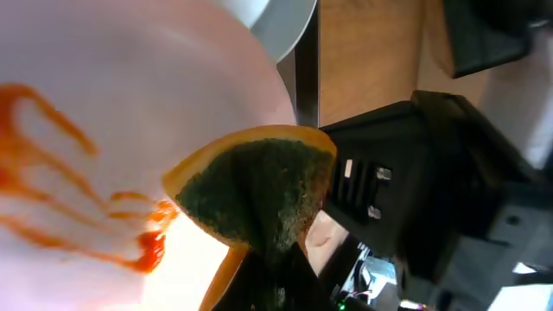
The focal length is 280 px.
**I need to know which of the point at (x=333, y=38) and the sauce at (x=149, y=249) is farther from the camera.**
point at (x=333, y=38)

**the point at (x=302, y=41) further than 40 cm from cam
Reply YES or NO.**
NO

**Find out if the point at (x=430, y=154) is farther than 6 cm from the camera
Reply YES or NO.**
YES

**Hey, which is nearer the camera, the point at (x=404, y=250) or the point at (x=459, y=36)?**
point at (x=459, y=36)

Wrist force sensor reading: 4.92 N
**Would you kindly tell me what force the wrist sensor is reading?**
4.92 N

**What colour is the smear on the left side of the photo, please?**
Orange-red

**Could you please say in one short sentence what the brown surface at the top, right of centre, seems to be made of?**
It seems to be made of wood.

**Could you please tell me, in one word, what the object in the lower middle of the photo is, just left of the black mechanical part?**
Sponge

